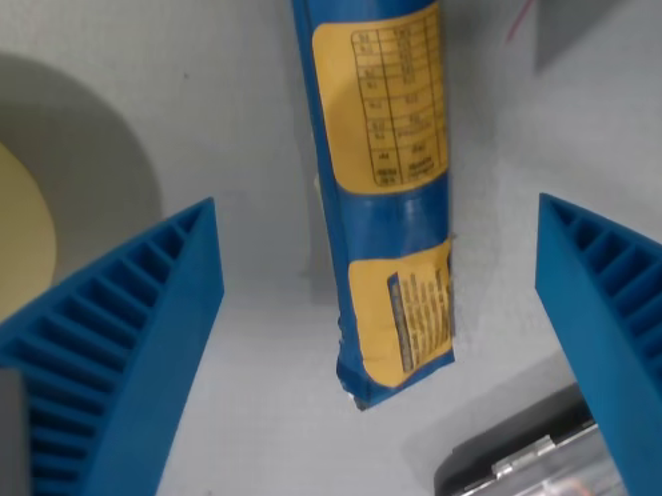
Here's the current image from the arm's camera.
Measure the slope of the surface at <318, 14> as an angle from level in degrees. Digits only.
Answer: 33
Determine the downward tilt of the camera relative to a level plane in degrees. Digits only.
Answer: 60
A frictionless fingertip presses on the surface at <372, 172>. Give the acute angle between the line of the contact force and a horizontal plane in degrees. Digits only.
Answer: 81
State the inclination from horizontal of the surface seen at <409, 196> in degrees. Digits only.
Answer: 12
